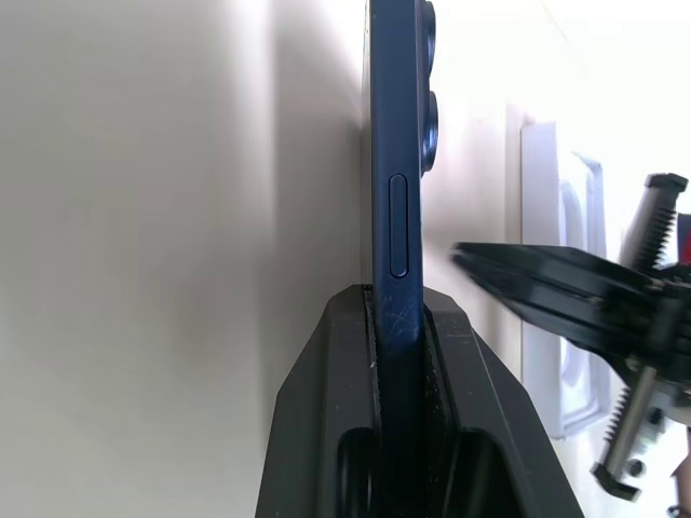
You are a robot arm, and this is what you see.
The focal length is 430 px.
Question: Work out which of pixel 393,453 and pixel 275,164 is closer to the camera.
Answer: Pixel 393,453.

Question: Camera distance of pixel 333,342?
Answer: About 0.070 metres.

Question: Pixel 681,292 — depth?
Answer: About 0.140 metres.

